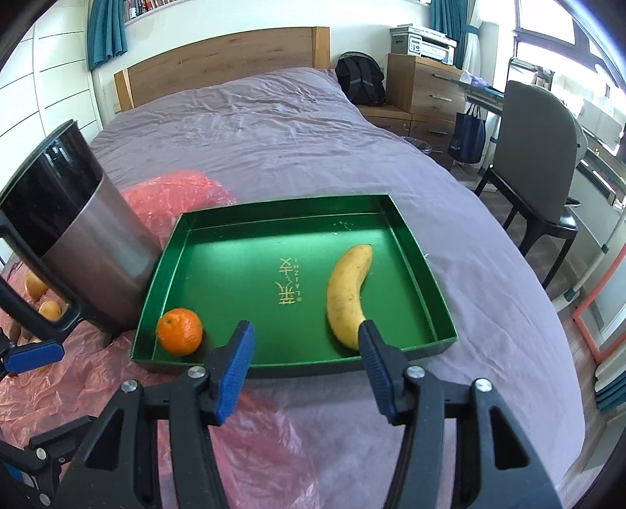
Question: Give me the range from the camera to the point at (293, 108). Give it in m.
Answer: 0.830 m.

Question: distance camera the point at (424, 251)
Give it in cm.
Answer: 27.9 cm.

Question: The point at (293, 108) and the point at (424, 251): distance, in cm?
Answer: 84.4 cm.

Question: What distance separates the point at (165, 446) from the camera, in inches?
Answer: 5.0 in.

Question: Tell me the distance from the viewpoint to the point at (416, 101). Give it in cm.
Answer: 117.2 cm.

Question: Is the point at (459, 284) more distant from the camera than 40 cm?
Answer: No.

